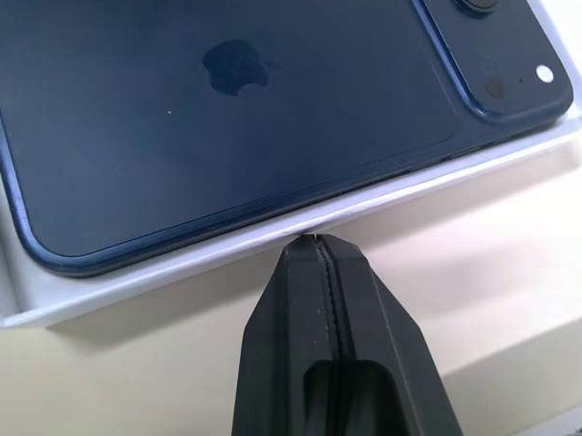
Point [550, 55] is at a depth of 12.3 centimetres.
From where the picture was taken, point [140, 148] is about 8.9 centimetres away.
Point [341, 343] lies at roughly 6.1 centimetres from the camera.
